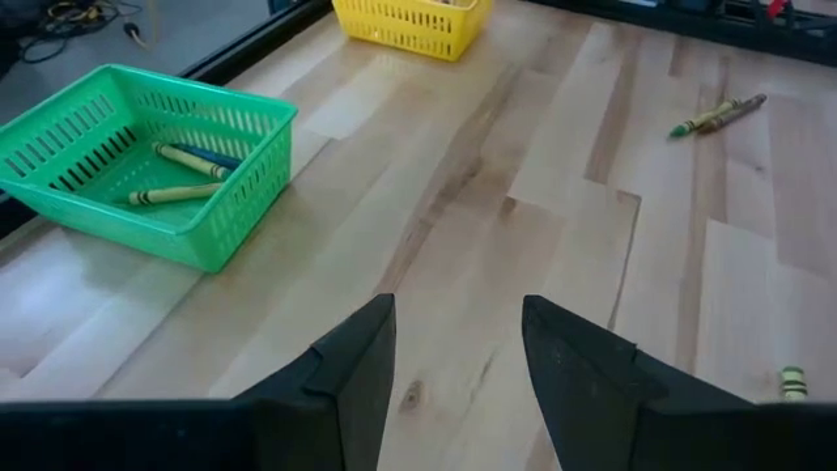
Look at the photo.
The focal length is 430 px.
[request] In this frame rotated by 180 degrees, is the blue crayon at 192,151 to the left or right of the yellow-green crayon at 687,126?
[reply] right
[request] If the robot was trying to centre the blue crayon at 192,151, did its aim overshoot to the right?
[reply] yes
[request] Reading the photo left to right like a line of English text, do you come to the yellow-green crayon at 687,126 after or before the photo's centre?
[reply] after
